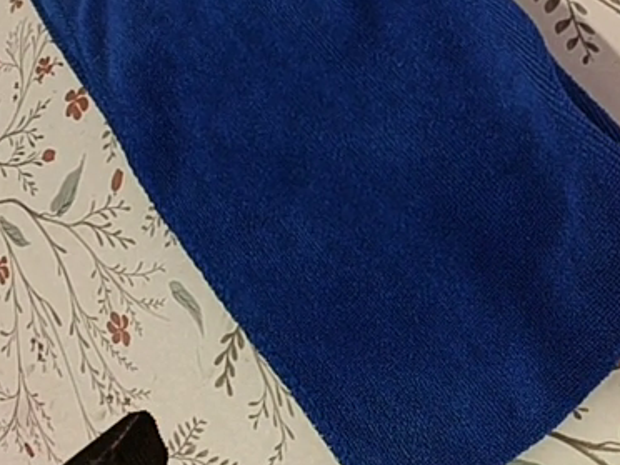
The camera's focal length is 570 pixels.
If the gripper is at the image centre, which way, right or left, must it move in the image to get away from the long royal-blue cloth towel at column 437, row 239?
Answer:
left
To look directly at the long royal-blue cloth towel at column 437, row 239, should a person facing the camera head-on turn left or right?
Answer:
left
